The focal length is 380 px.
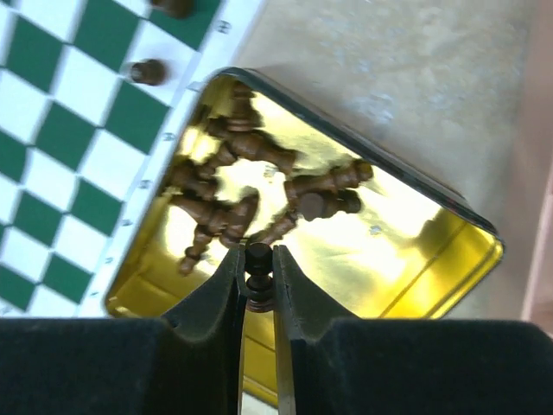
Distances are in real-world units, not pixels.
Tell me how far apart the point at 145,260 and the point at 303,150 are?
14.1 centimetres

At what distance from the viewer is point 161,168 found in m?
0.248

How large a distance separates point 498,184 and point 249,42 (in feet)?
0.564

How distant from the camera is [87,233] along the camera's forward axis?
0.272 metres

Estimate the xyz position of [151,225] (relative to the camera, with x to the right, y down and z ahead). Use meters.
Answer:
(-0.084, 0.012, 0.248)

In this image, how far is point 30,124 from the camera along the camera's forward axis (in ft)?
0.811

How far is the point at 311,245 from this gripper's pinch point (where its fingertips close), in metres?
0.109

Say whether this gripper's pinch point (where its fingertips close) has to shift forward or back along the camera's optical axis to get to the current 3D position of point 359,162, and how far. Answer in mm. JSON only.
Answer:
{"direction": "forward", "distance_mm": 75}

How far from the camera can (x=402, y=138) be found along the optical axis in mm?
228

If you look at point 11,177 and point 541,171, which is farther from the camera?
point 11,177

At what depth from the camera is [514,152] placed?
0.221 metres

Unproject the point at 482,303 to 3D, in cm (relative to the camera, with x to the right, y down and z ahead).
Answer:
(14.1, 6.5, 25.9)

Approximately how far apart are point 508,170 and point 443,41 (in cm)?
8.5

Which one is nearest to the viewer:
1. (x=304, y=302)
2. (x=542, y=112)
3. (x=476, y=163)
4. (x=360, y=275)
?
(x=304, y=302)

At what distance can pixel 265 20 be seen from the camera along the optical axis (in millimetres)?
212

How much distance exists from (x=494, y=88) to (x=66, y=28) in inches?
9.96

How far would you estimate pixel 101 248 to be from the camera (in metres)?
0.275

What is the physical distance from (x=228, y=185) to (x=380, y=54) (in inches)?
4.69

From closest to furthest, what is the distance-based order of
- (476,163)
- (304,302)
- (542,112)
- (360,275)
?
1. (304,302)
2. (542,112)
3. (476,163)
4. (360,275)

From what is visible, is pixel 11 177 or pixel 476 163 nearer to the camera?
pixel 476 163

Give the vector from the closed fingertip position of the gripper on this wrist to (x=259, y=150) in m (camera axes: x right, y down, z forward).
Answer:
(-0.003, -0.051, 0.070)

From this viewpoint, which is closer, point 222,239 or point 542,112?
point 542,112

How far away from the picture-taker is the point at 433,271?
24.5cm

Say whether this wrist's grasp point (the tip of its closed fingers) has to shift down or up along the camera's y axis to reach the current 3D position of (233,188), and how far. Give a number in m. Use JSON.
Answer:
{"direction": "up", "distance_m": 0.030}

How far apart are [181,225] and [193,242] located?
2.0 cm

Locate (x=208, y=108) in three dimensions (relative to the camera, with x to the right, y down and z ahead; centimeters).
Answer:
(-3.9, -5.6, 21.3)

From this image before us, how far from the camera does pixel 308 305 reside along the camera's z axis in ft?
0.278
